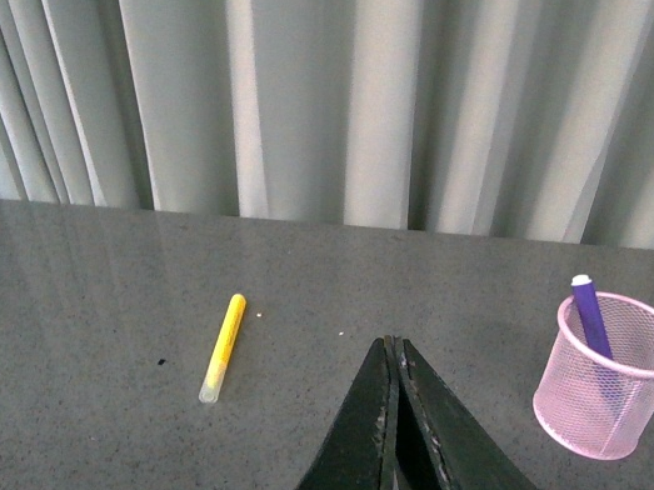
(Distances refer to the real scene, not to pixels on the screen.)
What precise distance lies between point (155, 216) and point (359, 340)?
0.362m

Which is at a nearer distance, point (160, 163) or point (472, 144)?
point (472, 144)

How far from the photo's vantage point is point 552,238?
2.190 feet

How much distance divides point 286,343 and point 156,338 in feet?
0.403

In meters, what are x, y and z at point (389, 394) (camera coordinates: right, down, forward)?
(0.010, 0.024, 0.079)

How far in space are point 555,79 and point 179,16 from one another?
0.447 metres

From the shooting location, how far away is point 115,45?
0.613m

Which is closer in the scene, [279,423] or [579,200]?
[279,423]

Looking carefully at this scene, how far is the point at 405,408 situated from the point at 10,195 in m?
0.789

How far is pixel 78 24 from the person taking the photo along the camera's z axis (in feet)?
1.879

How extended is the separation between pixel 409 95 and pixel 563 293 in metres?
0.287

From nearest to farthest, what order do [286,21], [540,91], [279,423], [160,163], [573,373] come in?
[573,373], [279,423], [286,21], [540,91], [160,163]

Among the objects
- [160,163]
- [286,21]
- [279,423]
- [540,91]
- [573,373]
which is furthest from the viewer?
[160,163]

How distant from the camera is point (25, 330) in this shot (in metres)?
0.479

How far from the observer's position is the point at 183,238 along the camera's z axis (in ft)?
2.110

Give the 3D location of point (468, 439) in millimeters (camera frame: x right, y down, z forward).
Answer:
(20, 27, 69)

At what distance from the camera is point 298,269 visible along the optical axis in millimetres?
586

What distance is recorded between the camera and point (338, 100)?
62.0 centimetres

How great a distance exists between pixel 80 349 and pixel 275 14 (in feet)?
1.304

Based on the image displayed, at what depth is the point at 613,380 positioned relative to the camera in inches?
12.97

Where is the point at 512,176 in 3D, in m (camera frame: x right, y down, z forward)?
(0.246, -0.090, 0.657)

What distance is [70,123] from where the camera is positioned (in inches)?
24.87

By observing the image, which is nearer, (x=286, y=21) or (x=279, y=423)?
(x=279, y=423)
